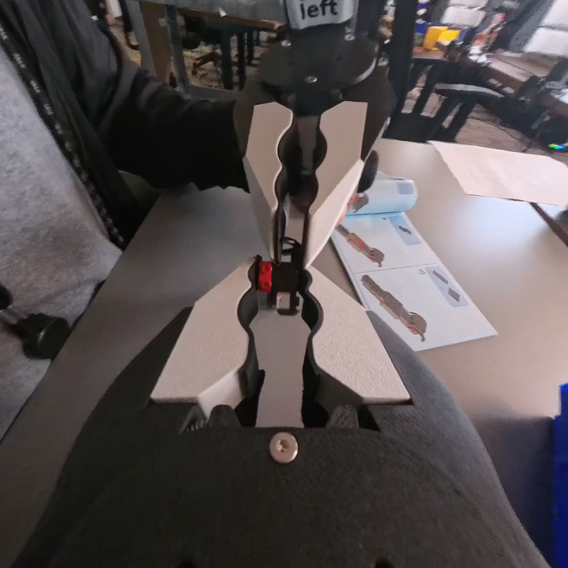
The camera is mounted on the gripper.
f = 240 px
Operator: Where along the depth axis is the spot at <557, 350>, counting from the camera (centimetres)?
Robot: Roughly 23.8 centimetres from the viewpoint.
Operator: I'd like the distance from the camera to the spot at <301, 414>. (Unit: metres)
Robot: Roughly 0.183 metres from the viewpoint.
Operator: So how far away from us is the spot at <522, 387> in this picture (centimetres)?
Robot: It's roughly 21.2 centimetres from the lens.
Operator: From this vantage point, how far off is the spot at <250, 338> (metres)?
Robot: Somewhere near 0.081 metres.
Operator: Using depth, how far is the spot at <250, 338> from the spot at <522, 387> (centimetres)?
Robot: Roughly 26.9 centimetres.
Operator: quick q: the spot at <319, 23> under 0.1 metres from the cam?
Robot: no
